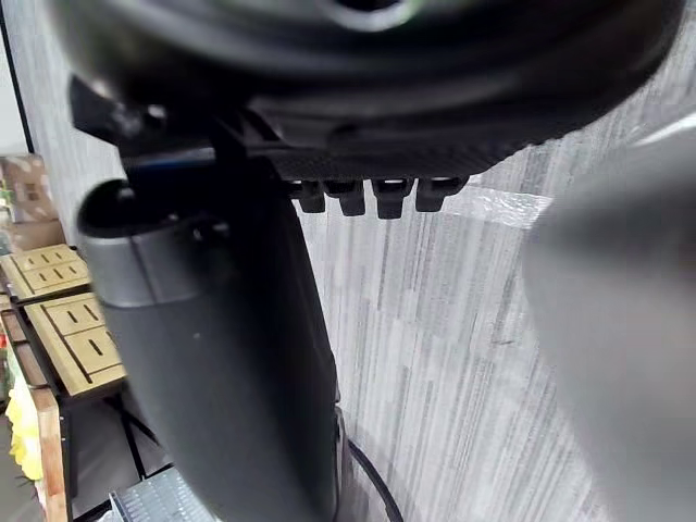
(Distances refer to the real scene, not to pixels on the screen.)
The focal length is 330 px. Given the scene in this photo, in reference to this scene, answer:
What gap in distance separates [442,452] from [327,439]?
97.8cm

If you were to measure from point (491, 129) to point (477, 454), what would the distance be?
0.95 metres

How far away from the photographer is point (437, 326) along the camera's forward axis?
80.9 centimetres

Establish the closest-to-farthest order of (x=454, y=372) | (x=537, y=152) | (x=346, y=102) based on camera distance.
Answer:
(x=346, y=102), (x=537, y=152), (x=454, y=372)

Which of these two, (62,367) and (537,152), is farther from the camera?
(62,367)

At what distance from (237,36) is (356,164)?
0.03 metres

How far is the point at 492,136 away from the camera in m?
0.06

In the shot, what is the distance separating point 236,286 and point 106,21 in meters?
0.04

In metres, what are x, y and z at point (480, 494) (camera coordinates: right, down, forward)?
(0.314, 0.584, 0.847)

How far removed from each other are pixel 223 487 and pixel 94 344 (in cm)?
192.8

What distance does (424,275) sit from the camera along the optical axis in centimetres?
80.0

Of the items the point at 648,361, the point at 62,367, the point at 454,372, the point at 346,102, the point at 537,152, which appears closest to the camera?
the point at 346,102

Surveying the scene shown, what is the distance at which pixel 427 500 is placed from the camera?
978 mm

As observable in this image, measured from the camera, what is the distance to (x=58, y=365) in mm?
1380

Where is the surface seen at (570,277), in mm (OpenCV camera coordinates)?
(162, 9, 253)

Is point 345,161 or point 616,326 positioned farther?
point 616,326

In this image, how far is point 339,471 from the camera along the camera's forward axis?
8.5 centimetres

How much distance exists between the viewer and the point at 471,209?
27.10 inches

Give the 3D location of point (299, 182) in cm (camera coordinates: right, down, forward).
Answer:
(-1.6, -2.3, 9.2)

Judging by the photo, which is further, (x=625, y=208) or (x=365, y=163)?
(x=625, y=208)

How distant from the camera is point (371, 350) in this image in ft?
3.24

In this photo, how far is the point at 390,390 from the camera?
0.97m

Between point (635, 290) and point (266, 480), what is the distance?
21.0 centimetres
